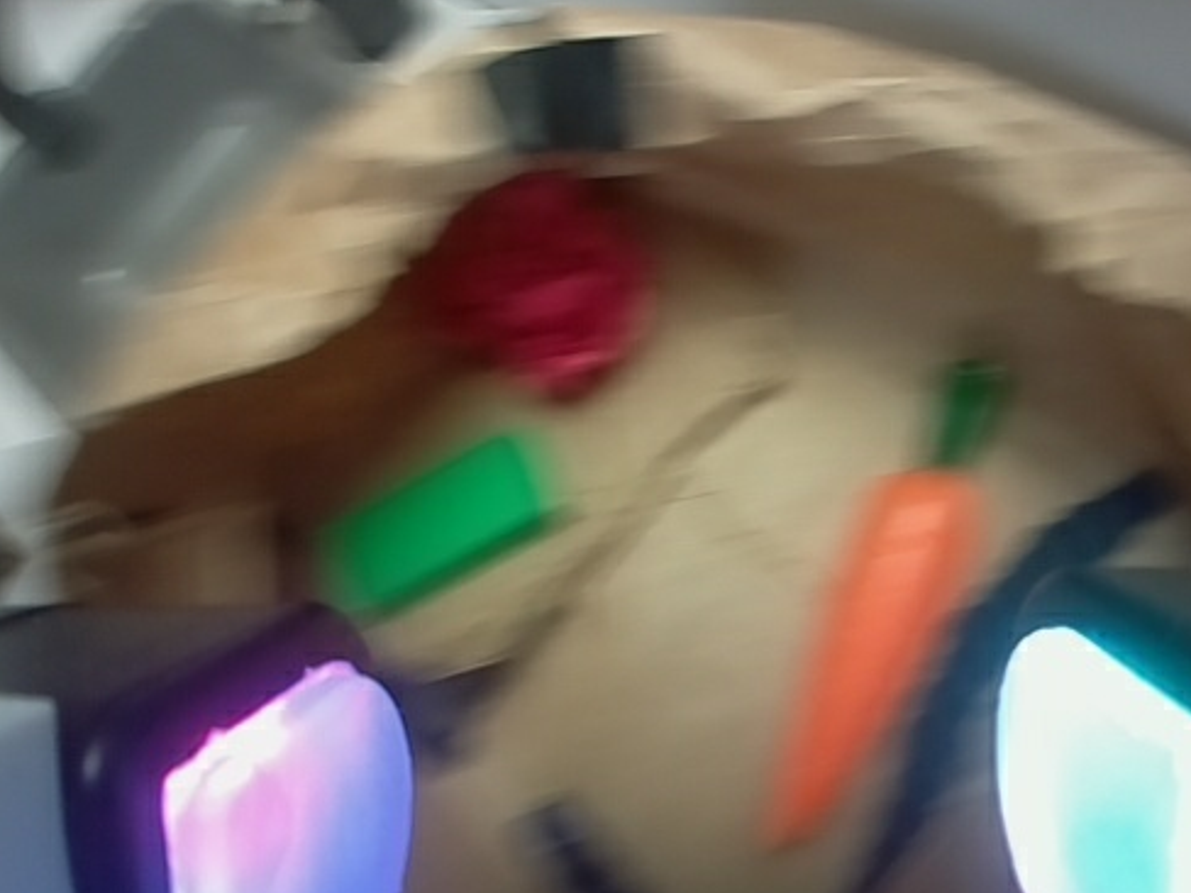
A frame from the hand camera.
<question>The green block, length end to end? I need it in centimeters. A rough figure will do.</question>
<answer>7 cm</answer>
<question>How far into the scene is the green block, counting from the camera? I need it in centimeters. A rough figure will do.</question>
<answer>22 cm</answer>
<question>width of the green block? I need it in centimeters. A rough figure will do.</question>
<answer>3 cm</answer>
